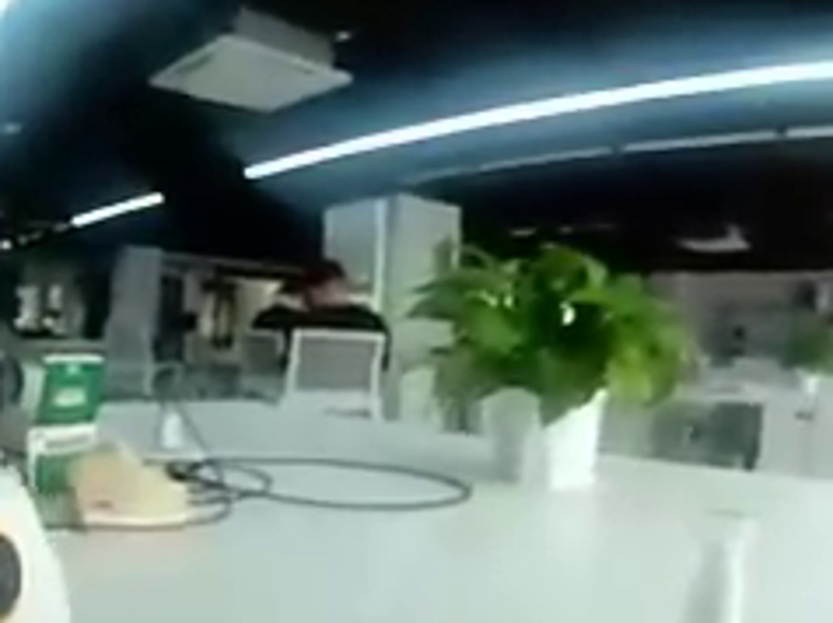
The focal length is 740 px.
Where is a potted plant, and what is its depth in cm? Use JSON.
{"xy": [554, 334], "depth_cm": 85.8}
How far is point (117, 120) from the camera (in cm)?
451.1
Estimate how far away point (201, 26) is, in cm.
349.4
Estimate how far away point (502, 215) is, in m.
5.272
